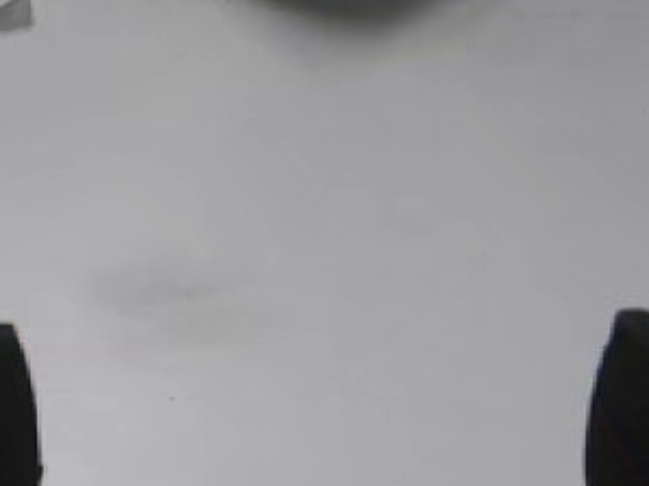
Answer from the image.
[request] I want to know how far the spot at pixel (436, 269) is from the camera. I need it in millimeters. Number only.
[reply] 370
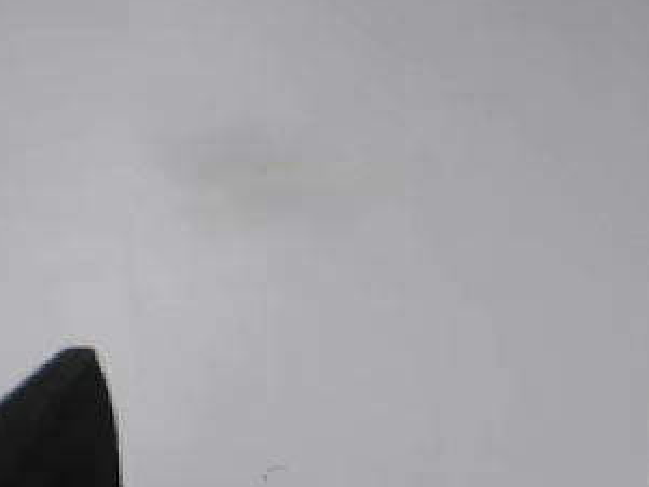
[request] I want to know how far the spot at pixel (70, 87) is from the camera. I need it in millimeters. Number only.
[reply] 345
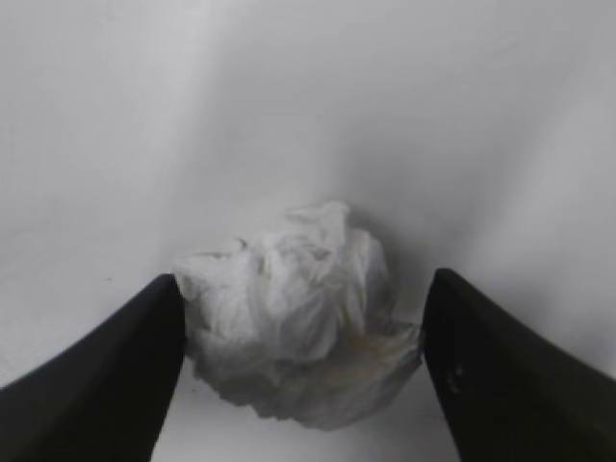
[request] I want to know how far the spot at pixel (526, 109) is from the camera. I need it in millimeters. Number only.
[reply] 117
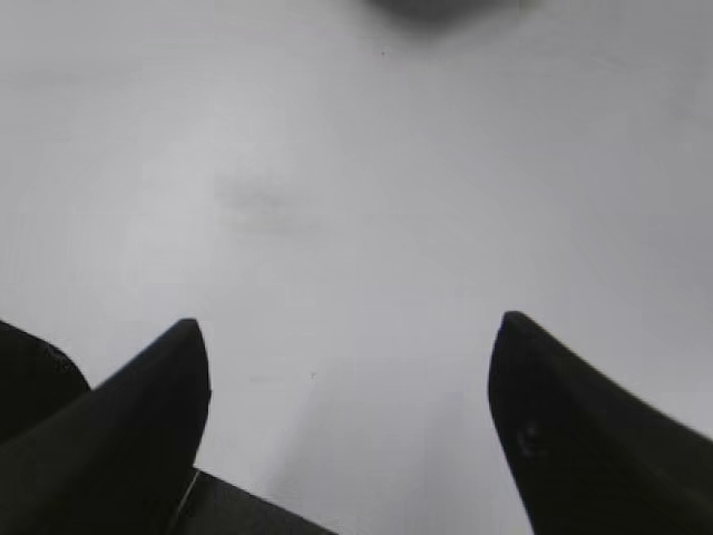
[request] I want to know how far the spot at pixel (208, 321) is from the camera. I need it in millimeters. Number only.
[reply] 287
